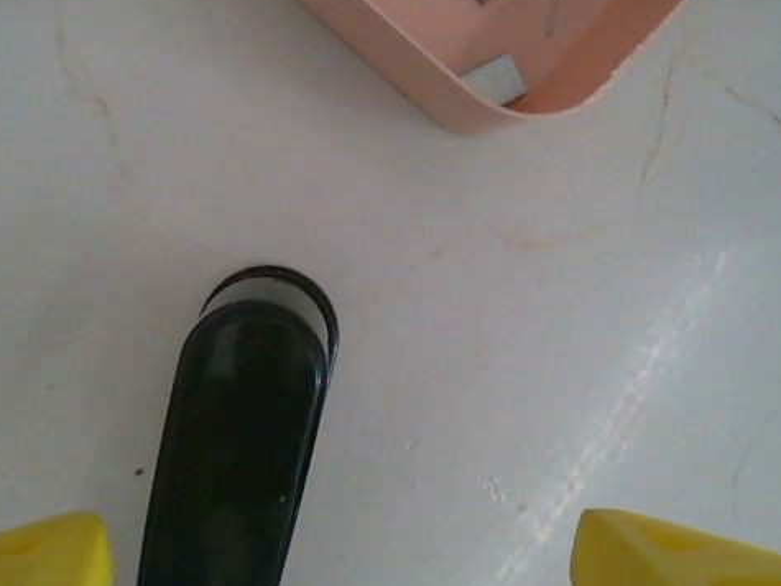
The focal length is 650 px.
In this camera frame, the fingers aim at the pink tray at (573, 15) once they move up.
Centering the tool tip on the pink tray calls for a sideways translation of 6.4 centimetres to the right.
Measured along the approach axis, the fingertips are short of the pink tray by 12.5 centimetres.
